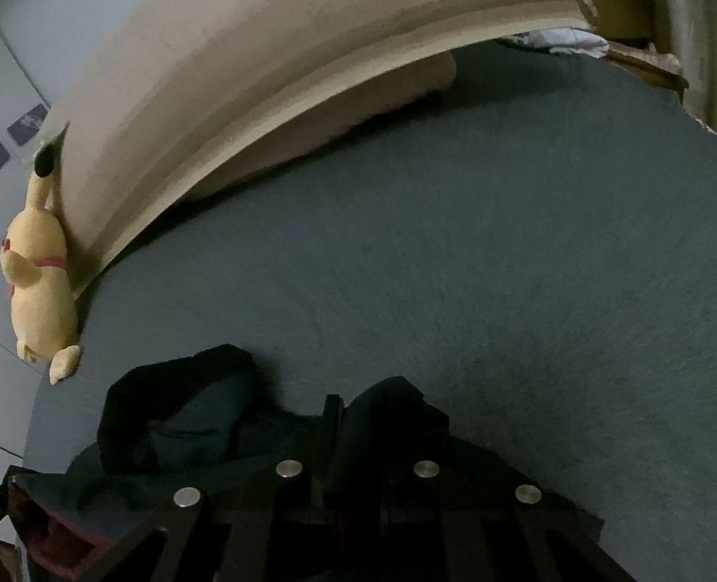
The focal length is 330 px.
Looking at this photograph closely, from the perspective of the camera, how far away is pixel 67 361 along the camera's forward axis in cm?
37.2

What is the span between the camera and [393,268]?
0.899 feet

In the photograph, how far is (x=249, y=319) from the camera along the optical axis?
0.975 ft

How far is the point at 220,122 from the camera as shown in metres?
0.372

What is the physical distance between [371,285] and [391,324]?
4.3cm

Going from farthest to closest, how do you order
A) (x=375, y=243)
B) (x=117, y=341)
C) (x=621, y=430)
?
(x=117, y=341) → (x=375, y=243) → (x=621, y=430)

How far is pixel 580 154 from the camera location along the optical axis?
11.21 inches

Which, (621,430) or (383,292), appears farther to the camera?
(383,292)

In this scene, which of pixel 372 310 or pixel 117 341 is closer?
pixel 372 310

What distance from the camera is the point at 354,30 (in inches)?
11.70

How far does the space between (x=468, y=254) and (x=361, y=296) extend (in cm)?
9.3

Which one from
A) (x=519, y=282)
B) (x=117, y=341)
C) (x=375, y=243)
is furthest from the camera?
(x=117, y=341)

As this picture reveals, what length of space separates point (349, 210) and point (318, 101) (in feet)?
0.517

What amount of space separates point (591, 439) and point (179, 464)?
0.880 feet

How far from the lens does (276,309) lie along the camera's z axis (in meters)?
0.293

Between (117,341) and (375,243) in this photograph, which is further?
(117,341)

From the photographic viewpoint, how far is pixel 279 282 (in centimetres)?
31.4

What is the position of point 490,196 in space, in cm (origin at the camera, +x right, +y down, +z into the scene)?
(12.4, -9.0, 28.8)

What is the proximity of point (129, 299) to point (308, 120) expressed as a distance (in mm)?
381

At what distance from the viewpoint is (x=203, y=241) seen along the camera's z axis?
0.431 metres

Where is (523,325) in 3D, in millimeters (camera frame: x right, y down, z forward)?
(110, 21, 203)

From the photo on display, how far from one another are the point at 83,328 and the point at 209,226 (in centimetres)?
32.6

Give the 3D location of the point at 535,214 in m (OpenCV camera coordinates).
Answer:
(0.154, -0.069, 0.256)
